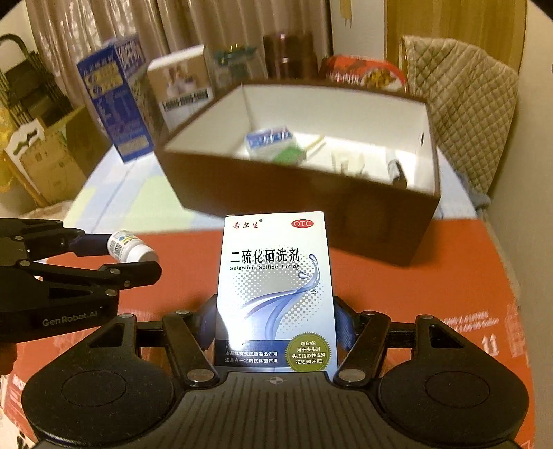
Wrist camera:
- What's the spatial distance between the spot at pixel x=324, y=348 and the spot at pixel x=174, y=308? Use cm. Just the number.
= 23.3
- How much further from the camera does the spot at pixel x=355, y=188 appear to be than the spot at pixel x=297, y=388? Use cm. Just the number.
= 16.2
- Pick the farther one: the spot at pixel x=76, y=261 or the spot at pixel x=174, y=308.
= spot at pixel x=76, y=261
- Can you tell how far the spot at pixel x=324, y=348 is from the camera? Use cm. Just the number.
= 10.8
